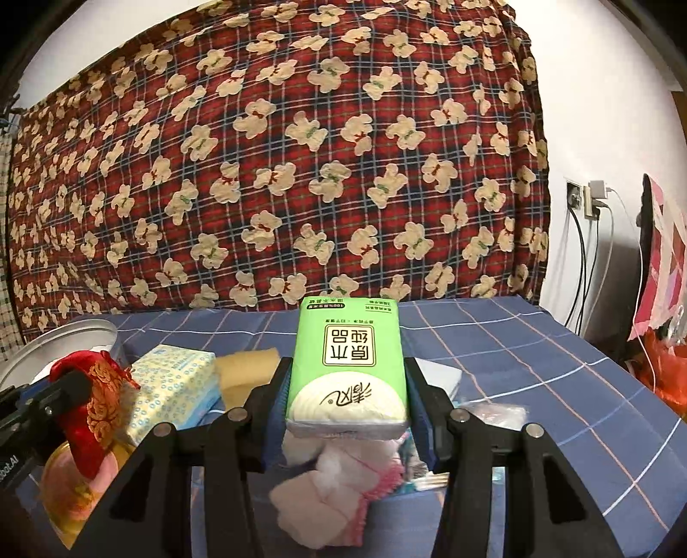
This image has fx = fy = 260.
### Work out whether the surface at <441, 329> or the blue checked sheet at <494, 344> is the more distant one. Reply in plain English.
Comparing the surface at <441, 329> with the blue checked sheet at <494, 344>, the object at greater depth is the surface at <441, 329>.

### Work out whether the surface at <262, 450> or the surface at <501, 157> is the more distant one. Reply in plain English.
Comparing the surface at <262, 450> with the surface at <501, 157>, the object at greater depth is the surface at <501, 157>.

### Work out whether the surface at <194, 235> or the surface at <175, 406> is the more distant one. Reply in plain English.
Comparing the surface at <194, 235> with the surface at <175, 406>, the object at greater depth is the surface at <194, 235>.

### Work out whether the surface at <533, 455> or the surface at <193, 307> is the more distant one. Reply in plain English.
Comparing the surface at <533, 455> with the surface at <193, 307>, the object at greater depth is the surface at <193, 307>.

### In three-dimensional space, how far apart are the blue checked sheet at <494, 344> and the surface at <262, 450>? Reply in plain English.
Straight-line distance, the blue checked sheet at <494, 344> to the surface at <262, 450>: 371 millimeters.

